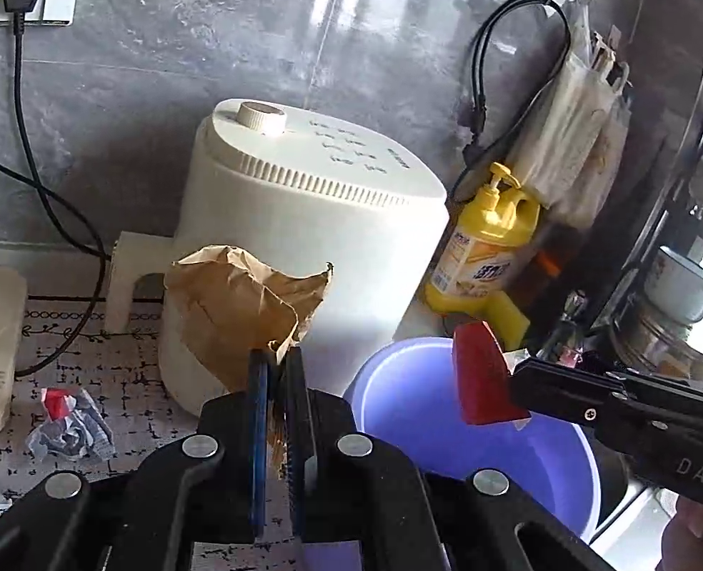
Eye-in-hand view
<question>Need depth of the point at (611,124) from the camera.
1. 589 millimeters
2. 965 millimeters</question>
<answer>1</answer>
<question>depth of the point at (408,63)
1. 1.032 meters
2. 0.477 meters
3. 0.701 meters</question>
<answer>2</answer>
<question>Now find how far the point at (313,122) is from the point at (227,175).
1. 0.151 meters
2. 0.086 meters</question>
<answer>1</answer>
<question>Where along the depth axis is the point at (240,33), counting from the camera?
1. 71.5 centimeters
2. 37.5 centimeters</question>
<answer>2</answer>
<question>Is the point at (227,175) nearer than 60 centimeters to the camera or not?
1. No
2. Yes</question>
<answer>2</answer>
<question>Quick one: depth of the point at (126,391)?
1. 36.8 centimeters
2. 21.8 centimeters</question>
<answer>1</answer>
